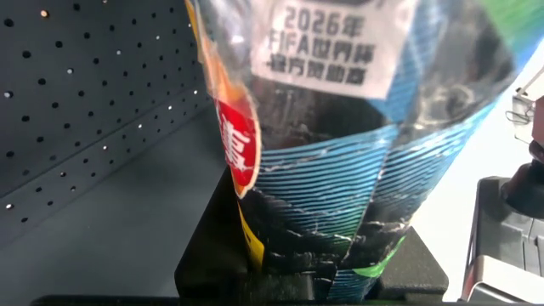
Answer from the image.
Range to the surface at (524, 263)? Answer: The camera is separated from the surface at (524, 263) by 12.9 inches.
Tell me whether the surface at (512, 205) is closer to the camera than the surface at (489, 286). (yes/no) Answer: No.
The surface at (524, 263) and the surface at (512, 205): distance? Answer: Between the surface at (524, 263) and the surface at (512, 205), the distance is 3.1 inches.
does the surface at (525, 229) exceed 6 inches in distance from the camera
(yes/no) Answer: Yes.
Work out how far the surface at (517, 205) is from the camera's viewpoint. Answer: The surface at (517, 205) appears at a camera distance of 14.5 inches.
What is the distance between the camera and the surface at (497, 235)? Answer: Measured from the camera, the surface at (497, 235) is 13.8 inches away.
